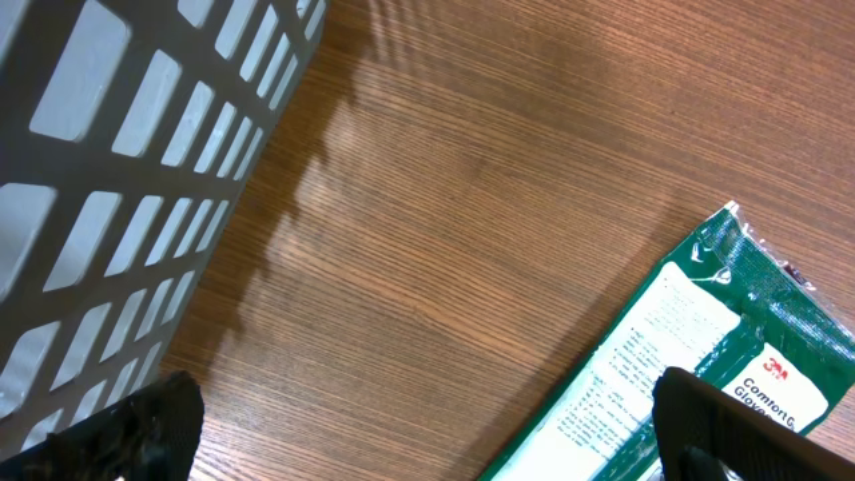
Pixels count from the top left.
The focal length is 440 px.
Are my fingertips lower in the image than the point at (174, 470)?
No.
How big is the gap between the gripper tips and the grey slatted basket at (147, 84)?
9.6 cm.
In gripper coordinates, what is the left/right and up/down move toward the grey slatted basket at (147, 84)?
Left by 6.6 cm, up by 6.1 cm.
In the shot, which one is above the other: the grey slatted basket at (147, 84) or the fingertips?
The grey slatted basket at (147, 84).
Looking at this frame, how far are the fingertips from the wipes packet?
23.0 cm.
